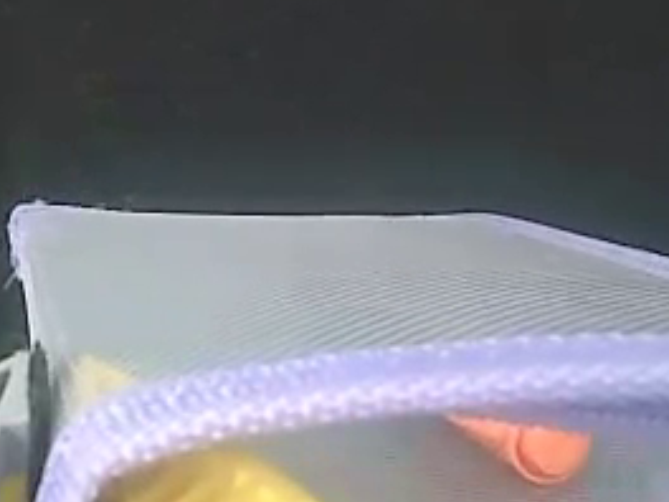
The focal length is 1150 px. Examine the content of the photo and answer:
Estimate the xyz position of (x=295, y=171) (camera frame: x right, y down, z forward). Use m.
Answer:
(-0.011, -0.023, 0.330)

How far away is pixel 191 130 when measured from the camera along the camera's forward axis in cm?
33.7

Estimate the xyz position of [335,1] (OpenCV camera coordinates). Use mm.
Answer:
(1, -79, 367)

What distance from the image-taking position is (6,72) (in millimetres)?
349

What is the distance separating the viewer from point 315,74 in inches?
13.76

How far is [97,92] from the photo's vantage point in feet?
1.13

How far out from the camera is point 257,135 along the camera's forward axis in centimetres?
33.6

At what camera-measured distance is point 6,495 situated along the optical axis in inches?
4.60

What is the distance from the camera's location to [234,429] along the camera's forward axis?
109 mm

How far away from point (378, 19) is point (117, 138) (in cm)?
9.1

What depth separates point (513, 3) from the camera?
14.46 inches

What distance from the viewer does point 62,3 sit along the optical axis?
36.5 centimetres

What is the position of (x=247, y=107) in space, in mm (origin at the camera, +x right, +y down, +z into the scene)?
(-26, -43, 342)

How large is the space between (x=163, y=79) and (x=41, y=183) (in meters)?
0.05

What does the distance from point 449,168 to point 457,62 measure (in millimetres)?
40

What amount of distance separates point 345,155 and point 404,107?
0.03 meters
